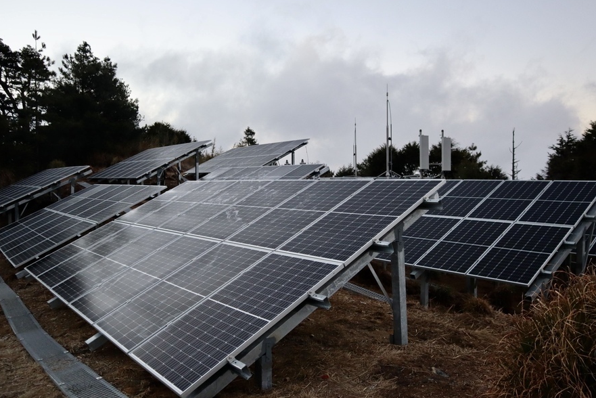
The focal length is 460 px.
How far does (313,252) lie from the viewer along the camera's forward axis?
7.68 metres

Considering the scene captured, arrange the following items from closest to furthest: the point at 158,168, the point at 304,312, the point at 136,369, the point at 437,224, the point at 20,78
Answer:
the point at 304,312 → the point at 136,369 → the point at 437,224 → the point at 158,168 → the point at 20,78

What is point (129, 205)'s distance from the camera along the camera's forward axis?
16.7 meters

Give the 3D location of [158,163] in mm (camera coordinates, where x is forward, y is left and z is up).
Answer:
(23519, 7113, 1818)

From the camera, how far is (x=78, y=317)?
37.0 ft

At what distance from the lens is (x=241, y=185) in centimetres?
1341

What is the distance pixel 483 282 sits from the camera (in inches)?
645

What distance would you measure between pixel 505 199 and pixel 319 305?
11084 mm

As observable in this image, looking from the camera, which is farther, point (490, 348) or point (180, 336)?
point (490, 348)

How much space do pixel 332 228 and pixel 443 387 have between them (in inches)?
124

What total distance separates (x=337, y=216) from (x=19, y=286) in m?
11.4

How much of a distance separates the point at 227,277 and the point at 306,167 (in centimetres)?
1459

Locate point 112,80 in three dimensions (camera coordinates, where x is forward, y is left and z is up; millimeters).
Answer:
(38134, 15377, 9804)

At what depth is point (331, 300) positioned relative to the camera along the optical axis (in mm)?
11492

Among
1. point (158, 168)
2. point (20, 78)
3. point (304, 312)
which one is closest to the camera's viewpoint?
point (304, 312)

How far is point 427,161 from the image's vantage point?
15855 mm

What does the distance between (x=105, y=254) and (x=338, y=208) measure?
264 inches

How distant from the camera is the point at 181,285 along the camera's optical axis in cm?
843

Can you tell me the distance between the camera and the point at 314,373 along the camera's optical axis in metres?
7.27

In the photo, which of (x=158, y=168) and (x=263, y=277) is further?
(x=158, y=168)

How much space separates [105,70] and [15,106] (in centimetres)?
749

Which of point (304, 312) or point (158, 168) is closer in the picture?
point (304, 312)

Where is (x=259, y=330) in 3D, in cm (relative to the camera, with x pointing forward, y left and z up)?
(619, 51, -176)
